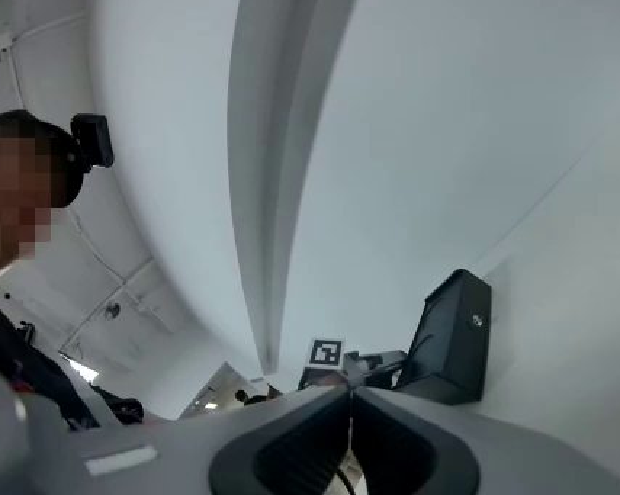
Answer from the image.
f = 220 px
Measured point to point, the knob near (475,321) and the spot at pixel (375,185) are 390 mm apart.
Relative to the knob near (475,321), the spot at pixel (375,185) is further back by 263 mm.
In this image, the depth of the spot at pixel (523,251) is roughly 286 mm.
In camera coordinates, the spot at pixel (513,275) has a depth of 284 mm.
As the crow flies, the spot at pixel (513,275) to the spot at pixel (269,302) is 1302 mm.
